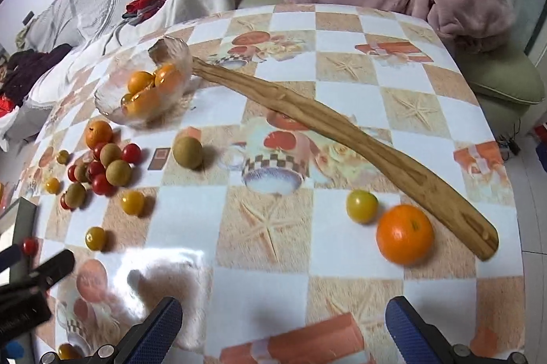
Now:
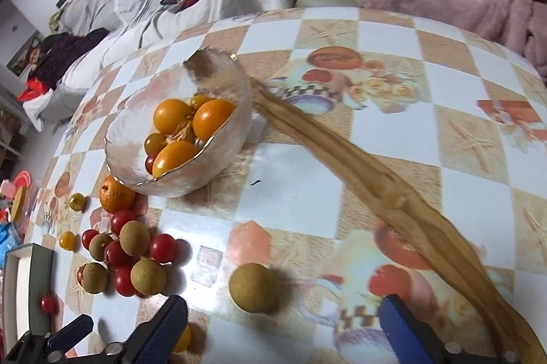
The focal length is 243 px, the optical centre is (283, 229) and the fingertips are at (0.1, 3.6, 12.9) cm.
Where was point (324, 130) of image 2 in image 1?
[236, 73]
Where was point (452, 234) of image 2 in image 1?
[320, 106]
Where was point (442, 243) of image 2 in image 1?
[312, 111]
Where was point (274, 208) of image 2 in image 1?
[204, 117]
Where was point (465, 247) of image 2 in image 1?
[333, 113]
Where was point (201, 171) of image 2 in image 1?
[158, 106]
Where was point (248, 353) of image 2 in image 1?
[183, 202]
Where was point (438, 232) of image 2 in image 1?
[309, 107]
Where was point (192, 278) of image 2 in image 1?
[149, 168]
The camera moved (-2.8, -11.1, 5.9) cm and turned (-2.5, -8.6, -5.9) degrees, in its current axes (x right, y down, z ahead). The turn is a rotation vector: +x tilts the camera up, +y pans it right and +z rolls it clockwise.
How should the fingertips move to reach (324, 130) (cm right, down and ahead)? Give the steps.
Same point in image 1: (236, 73)
Lens distortion: too large to triangulate
Estimated depth ≈ 15.3 cm
Right of the camera ≈ 2.8 cm
Down from the camera ≈ -6.8 cm
Offset = (right, down, depth) - fingertips = (2.8, -6.8, 15.3) - (0.1, 3.6, 12.9) = (2.7, -10.4, 2.4) cm
Between the fingers? no
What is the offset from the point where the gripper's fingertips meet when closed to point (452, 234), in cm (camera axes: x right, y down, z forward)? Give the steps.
Same point in image 1: (320, 106)
Lens distortion: too large to triangulate
Estimated depth ≈ 11.6 cm
Right of the camera ≈ 9.8 cm
Down from the camera ≈ 0.3 cm
Offset = (right, down, depth) - fingertips = (9.8, 0.3, 11.6) - (0.1, 3.6, 12.9) = (9.7, -3.3, -1.3) cm
Between the fingers? no
